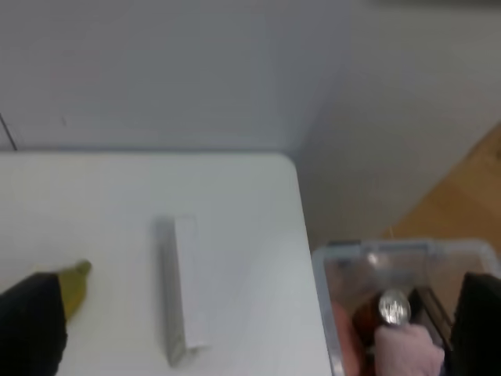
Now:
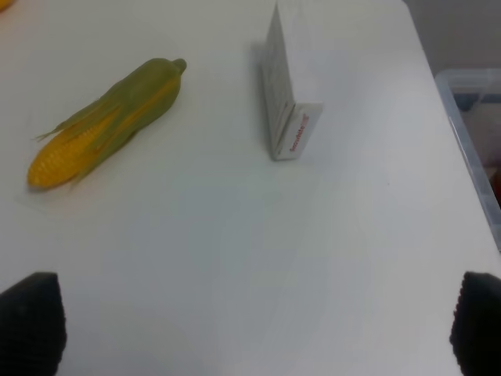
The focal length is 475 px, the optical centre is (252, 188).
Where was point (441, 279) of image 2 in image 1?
out of view
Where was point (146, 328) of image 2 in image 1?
out of view
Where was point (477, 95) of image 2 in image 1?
[348, 261]
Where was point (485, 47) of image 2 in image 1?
[367, 175]
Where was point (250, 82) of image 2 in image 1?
[152, 269]
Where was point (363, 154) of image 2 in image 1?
[248, 348]
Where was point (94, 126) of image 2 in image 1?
out of view
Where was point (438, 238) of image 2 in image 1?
out of view
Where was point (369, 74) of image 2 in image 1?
[259, 252]
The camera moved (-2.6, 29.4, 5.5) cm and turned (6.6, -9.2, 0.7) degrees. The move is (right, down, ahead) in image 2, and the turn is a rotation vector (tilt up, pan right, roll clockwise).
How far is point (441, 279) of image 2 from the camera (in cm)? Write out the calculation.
In image 1: out of view, so can't triangulate
Depth ≈ 41.6 cm
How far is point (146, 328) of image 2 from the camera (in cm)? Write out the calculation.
In image 1: out of view, so can't triangulate
Depth ≈ 37.5 cm
